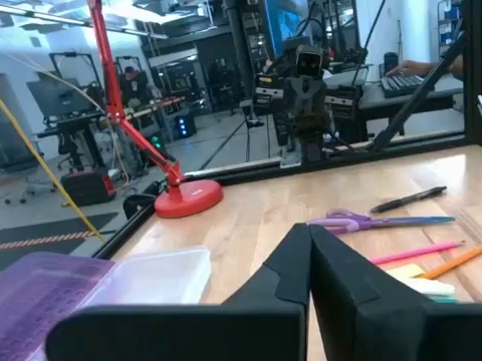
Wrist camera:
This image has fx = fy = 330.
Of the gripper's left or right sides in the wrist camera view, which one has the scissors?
right

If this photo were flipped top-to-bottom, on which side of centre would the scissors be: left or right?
right

